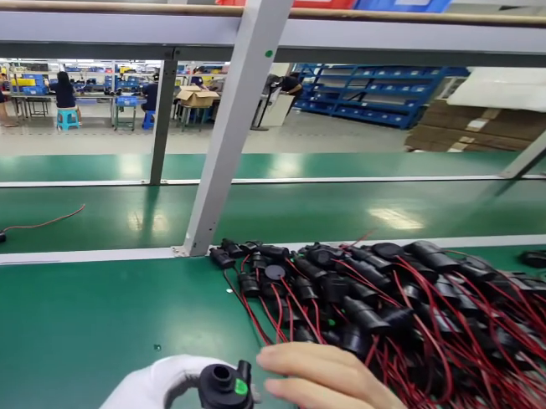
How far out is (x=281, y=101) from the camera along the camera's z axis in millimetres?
5828

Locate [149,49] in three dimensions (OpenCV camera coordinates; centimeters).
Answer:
(-25.9, -51.8, 59.0)

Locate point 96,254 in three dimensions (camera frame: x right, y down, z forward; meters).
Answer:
(-0.338, 0.158, 0.502)

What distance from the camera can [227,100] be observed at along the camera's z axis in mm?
407

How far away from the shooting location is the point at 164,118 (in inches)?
29.55

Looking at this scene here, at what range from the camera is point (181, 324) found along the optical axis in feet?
1.476

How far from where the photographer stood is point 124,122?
4.266m

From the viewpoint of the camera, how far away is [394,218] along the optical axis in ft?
7.289

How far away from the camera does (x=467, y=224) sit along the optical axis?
6.366 ft

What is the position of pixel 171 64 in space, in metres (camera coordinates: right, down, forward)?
(-0.224, -0.496, 0.658)

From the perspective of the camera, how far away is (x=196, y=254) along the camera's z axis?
607 millimetres

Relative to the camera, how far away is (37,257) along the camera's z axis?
422mm
